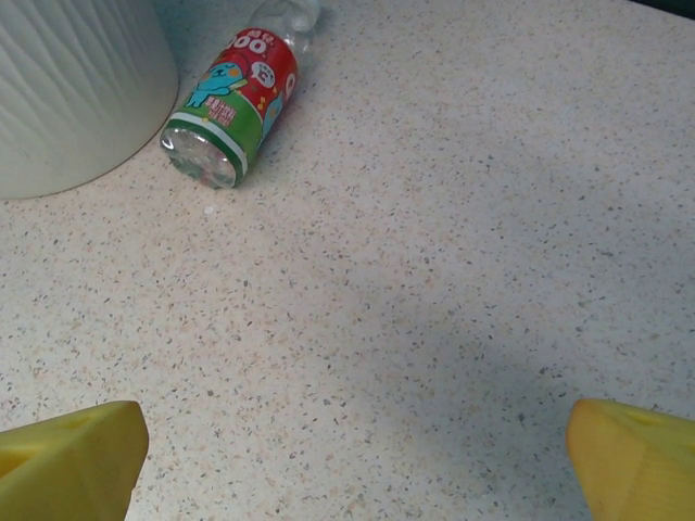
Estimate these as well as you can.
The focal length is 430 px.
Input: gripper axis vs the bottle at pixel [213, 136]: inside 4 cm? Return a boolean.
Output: False
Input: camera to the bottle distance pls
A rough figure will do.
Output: 28 cm.
